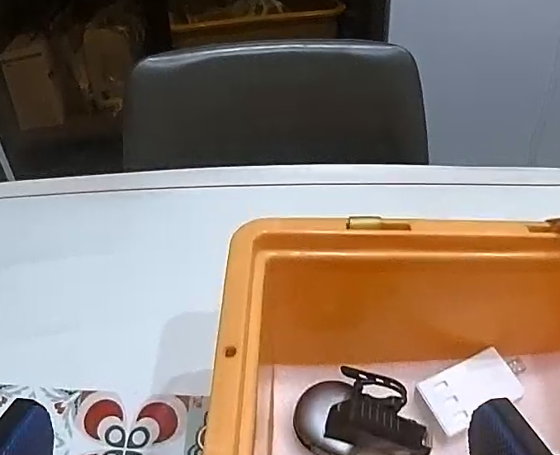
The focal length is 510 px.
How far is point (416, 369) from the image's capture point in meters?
0.37

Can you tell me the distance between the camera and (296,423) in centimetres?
32.7

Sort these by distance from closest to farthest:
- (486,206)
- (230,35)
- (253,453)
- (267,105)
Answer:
1. (253,453)
2. (486,206)
3. (267,105)
4. (230,35)

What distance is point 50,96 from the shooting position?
3.509ft

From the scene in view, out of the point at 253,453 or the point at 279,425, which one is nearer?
the point at 253,453

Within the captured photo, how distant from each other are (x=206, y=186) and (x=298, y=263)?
11.51 inches

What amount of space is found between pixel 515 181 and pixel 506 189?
2.5 centimetres

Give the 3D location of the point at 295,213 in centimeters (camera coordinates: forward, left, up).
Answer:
(53.7, -1.6, 1.5)

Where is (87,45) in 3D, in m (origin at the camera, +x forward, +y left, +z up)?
(1.026, 0.425, 0.413)

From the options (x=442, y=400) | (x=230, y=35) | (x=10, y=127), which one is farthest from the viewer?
(x=10, y=127)

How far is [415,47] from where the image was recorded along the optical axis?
2.860 ft

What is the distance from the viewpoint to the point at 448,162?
1044 mm

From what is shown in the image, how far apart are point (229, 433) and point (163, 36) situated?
0.90 meters

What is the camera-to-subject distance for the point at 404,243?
0.30 m

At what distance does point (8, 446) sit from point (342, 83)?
58.0 centimetres

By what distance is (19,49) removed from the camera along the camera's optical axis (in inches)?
39.26

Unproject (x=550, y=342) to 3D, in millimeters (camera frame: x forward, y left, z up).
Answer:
(363, -220, -89)

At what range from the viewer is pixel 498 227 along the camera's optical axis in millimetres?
302

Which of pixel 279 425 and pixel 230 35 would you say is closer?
pixel 279 425

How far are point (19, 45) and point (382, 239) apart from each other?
106.2 centimetres

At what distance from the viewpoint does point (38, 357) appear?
40.5cm

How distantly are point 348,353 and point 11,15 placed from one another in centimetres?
111.2

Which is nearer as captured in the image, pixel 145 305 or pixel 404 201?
pixel 145 305
